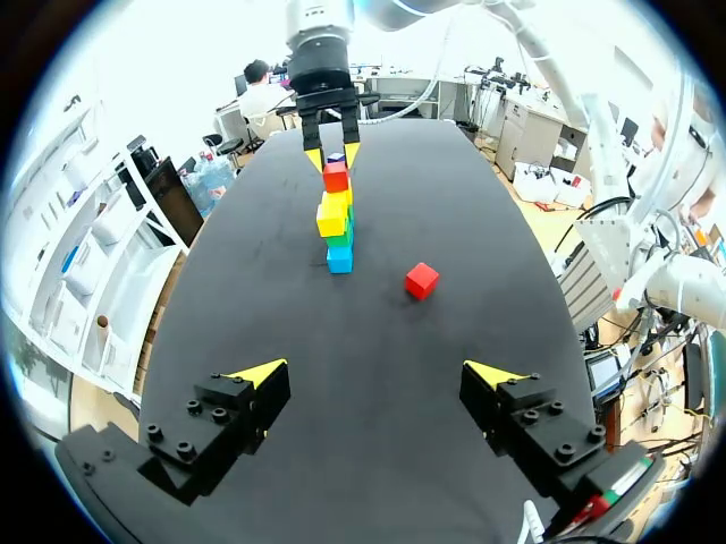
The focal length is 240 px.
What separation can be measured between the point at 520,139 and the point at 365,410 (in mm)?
2186

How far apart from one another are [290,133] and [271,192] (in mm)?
427

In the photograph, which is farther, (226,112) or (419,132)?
(226,112)

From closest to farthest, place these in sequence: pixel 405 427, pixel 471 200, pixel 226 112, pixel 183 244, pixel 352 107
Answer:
pixel 405 427 < pixel 352 107 < pixel 471 200 < pixel 183 244 < pixel 226 112

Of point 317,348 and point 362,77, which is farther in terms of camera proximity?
point 362,77

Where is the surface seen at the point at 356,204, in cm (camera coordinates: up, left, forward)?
(13.6, 3.2, 43.0)

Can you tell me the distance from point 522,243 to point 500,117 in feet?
8.249

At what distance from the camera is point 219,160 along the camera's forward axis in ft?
5.350

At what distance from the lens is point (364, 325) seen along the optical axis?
28.9cm

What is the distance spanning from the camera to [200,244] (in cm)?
39.8

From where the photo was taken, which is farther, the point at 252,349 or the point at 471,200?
the point at 471,200

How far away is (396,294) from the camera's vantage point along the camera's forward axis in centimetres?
31.3

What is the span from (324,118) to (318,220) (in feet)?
7.619

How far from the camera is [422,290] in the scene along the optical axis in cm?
29.0

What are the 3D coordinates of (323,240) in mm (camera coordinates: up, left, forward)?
(59, 81, 377)

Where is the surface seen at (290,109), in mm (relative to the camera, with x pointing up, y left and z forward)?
(226, 111, 248)

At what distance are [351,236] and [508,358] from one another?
0.903ft

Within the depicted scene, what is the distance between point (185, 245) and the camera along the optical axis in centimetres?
144.5

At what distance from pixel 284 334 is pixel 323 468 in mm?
172

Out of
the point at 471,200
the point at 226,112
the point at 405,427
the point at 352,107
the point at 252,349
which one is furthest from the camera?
the point at 226,112

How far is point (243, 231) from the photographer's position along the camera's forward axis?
0.408 metres

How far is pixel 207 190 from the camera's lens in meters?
1.677

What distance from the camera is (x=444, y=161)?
20.65 inches
